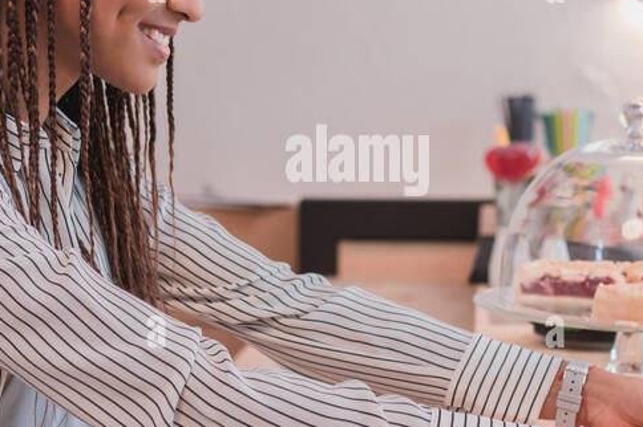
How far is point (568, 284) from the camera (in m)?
1.647
